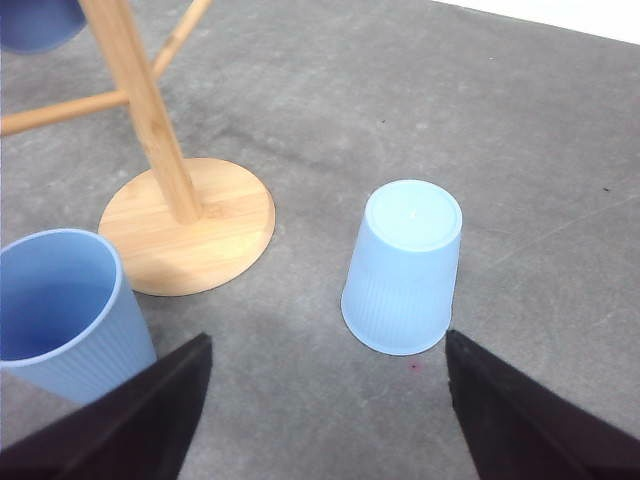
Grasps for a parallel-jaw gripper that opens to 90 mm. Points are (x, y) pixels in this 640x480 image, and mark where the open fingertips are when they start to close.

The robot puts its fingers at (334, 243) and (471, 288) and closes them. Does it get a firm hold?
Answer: Yes

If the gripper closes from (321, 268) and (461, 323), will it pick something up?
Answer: No

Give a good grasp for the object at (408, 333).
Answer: [[341, 240], [473, 270]]

